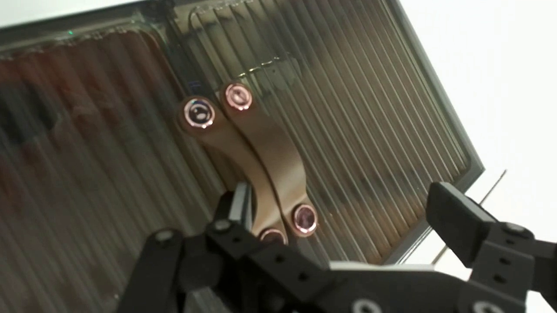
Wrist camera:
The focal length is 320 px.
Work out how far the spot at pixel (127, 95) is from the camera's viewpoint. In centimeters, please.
About 15.7 cm
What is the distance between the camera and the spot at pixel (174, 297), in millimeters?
About 82 mm
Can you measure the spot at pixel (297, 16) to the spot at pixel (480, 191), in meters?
About 0.208 m
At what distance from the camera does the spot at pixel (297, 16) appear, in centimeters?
About 22.0 cm
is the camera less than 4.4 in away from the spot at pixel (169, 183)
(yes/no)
No
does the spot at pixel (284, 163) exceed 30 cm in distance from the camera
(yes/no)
No
